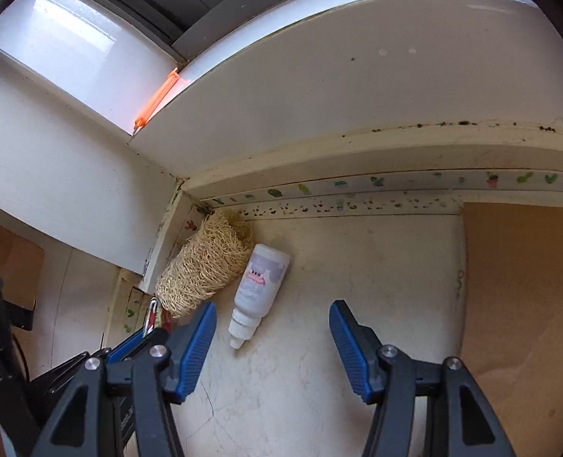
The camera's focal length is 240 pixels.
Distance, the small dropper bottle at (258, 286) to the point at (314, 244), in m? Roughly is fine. It comes to 0.05 m.
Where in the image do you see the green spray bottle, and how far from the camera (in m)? I can't answer that: there isn't a green spray bottle in the photo.
